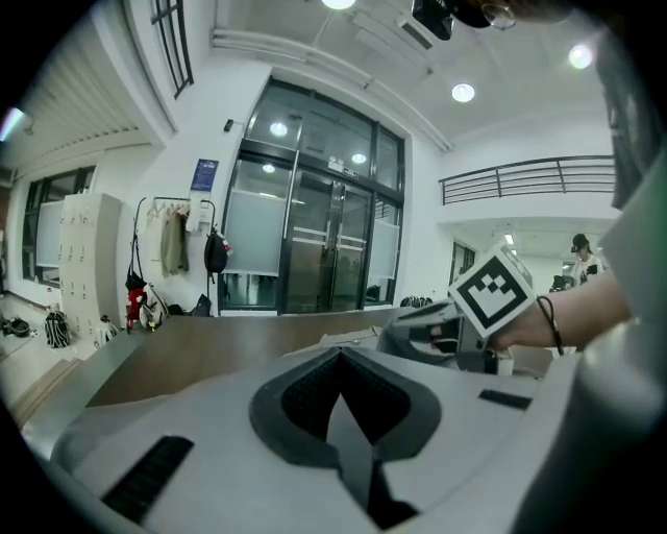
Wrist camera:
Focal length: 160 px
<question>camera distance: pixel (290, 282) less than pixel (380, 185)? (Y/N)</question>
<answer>Y</answer>
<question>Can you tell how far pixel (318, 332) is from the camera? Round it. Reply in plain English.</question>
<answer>The depth of pixel (318, 332) is 0.5 m.</answer>
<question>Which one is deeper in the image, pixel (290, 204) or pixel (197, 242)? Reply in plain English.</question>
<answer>Comparing pixel (197, 242) with pixel (290, 204), the object at greater depth is pixel (290, 204).</answer>
